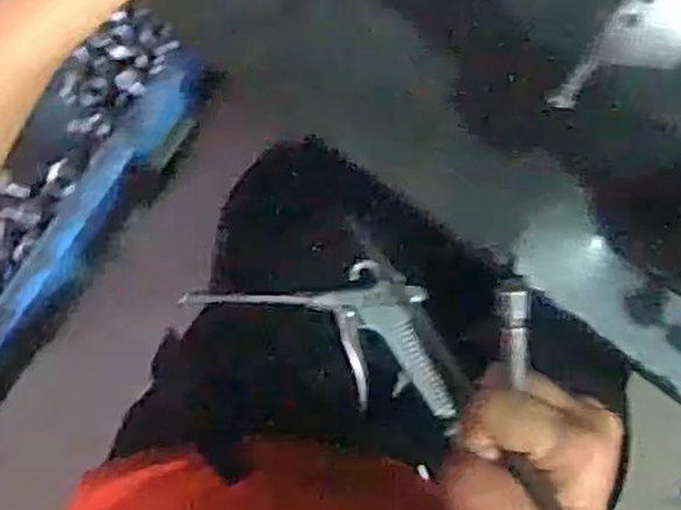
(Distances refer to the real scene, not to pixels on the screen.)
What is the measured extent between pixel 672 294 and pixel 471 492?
0.216m

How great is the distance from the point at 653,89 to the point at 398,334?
9.65 inches

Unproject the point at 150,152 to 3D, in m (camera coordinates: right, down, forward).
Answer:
(-0.152, -0.082, 0.650)

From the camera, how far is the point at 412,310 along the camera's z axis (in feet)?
1.911

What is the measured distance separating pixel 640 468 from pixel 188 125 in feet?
2.732

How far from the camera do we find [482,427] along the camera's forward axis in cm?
32.4

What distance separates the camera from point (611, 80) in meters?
0.442

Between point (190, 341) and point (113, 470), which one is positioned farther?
point (190, 341)

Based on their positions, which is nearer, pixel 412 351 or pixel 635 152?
pixel 635 152

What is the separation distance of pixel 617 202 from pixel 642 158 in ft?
0.095

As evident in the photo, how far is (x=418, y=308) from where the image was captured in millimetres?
583

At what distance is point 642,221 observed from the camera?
460mm

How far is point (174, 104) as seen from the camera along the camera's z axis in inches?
25.64

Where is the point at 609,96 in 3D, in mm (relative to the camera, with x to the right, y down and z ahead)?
(150, -88, 446)

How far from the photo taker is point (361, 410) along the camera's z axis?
1.902ft

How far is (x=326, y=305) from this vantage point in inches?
22.91

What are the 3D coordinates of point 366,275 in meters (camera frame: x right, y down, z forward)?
(0.019, 0.015, 0.603)

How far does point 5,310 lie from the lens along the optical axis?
20.71 inches

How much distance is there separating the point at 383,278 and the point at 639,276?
0.629 feet

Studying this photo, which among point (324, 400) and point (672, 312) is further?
point (324, 400)

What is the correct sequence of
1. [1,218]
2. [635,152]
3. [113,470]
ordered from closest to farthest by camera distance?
[635,152] → [113,470] → [1,218]

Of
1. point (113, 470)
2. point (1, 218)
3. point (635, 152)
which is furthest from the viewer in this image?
point (1, 218)

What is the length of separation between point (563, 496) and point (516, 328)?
0.068 metres
